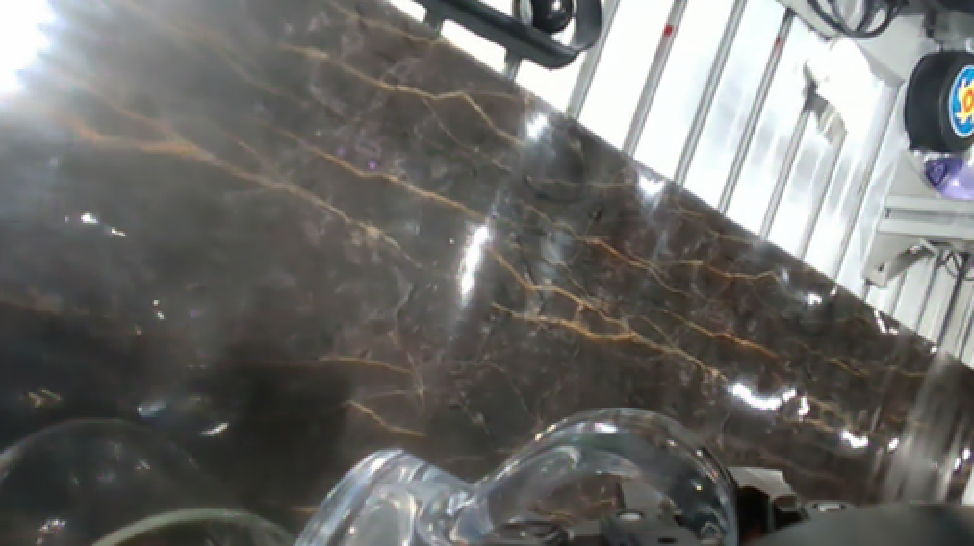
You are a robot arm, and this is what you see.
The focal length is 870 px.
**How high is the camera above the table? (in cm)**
33.5

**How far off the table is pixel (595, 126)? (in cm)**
0.0

